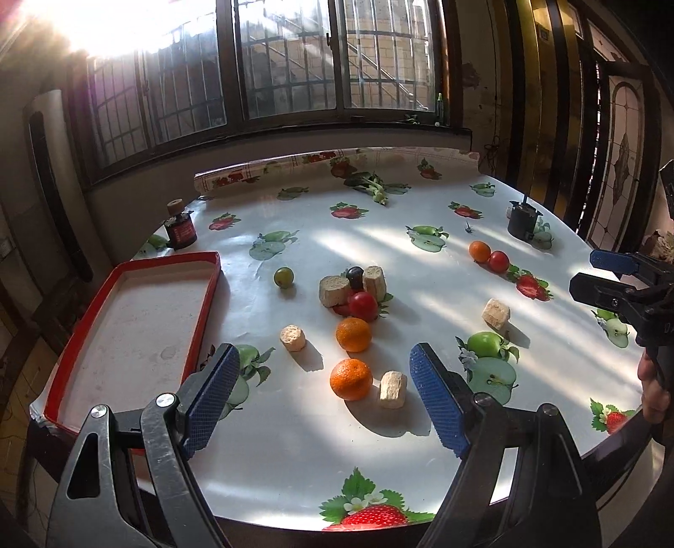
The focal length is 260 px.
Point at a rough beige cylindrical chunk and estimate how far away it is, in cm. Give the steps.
Location: (333, 288)
Edges: (319, 291), (349, 291)
Apparent size = 349 − 319 = 30 px
Physical size ≈ 3.5 cm
Distance from the camera = focal length × physical size / apparent size = 260 × 3.5 / 30 = 30.3 cm
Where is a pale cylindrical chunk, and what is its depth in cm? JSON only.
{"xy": [394, 383], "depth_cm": 19.5}
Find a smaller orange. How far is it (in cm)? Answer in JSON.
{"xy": [352, 375], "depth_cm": 19.8}
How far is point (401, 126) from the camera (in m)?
1.238
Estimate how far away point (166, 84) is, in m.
1.166
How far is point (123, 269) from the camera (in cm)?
35.6
